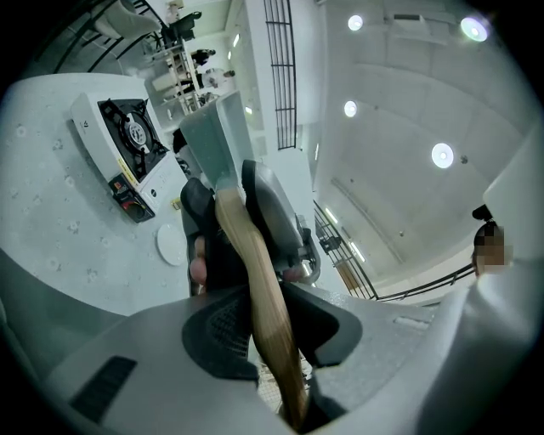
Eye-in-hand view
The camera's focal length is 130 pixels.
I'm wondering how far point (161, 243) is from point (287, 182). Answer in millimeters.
2996 millimeters.
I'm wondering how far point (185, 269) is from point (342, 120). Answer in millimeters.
4891 millimeters.
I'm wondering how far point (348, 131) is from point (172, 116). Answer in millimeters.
4553 millimeters.
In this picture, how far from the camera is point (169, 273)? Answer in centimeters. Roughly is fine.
36 centimeters.
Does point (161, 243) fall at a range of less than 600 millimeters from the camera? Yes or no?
Yes.
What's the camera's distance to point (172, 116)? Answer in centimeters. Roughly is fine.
179 centimeters.
